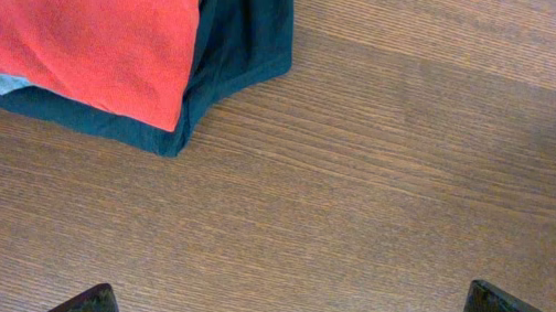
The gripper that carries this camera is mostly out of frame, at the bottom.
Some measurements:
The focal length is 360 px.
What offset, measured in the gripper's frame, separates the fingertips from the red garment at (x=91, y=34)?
Left: 9.1 centimetres; up: 5.9 centimetres; forward: 10.1 centimetres.
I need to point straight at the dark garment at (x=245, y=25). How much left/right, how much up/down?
Left: 3.4 centimetres; up: 5.6 centimetres.
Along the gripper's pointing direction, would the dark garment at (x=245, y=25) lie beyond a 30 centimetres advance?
No.
